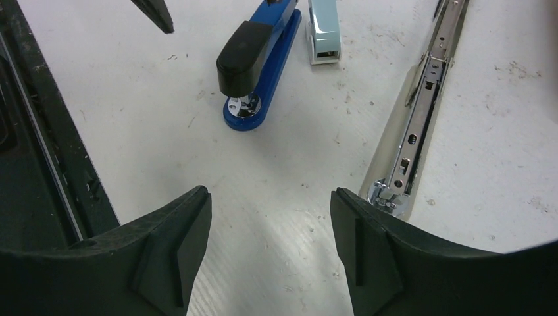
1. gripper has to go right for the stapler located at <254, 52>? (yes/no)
no
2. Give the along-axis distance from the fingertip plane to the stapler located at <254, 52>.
approx. 0.106 meters
